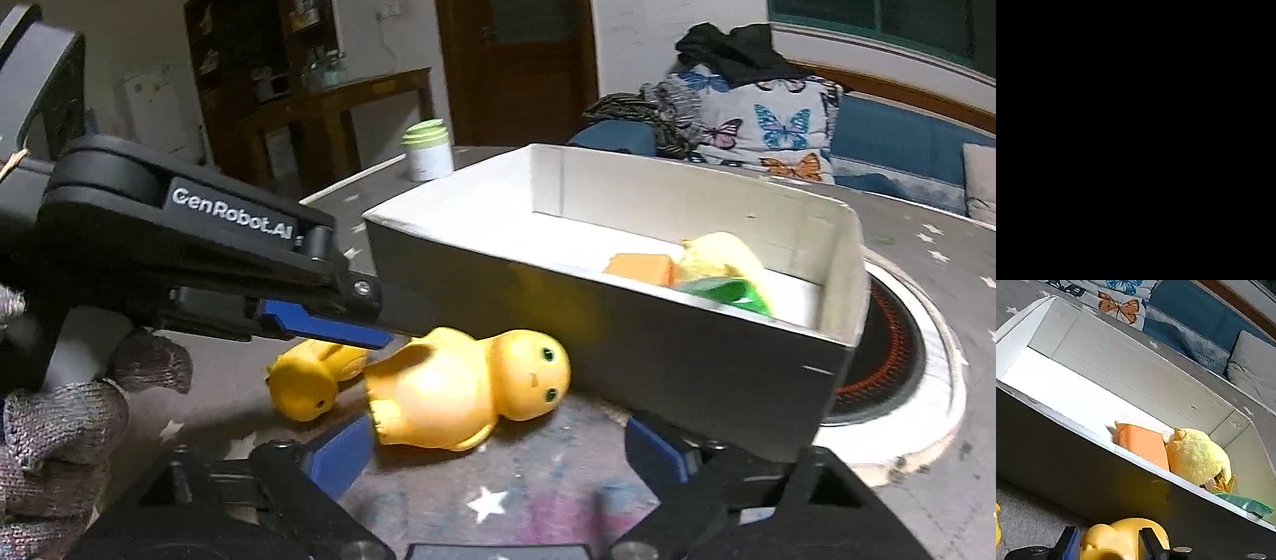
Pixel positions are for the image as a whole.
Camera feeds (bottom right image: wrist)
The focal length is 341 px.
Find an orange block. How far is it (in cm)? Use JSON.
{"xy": [1144, 440], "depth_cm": 30.5}
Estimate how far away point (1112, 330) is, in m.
0.34
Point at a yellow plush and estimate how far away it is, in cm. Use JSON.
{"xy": [1198, 456], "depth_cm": 29.4}
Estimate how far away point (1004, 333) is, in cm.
22.3
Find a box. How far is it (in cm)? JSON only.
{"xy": [1061, 443], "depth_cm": 19.6}
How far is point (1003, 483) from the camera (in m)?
0.23
